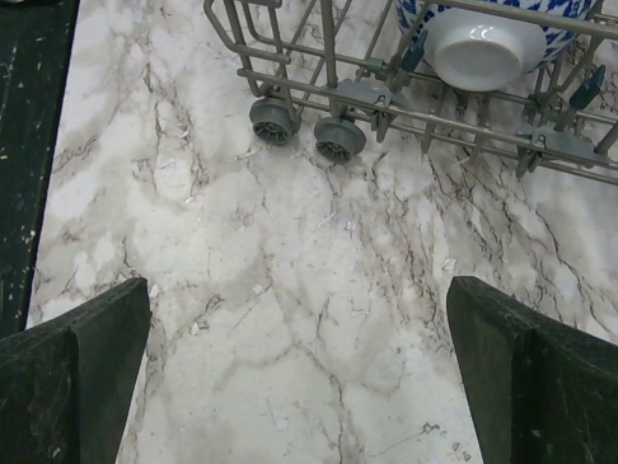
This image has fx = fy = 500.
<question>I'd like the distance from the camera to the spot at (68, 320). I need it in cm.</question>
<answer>The distance from the camera to the spot at (68, 320) is 10.9 cm.</answer>
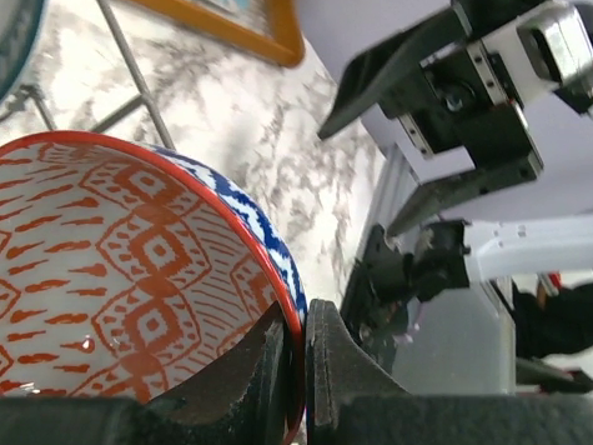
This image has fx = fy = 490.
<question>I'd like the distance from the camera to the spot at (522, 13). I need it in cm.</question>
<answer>The distance from the camera to the spot at (522, 13) is 34.7 cm.</answer>
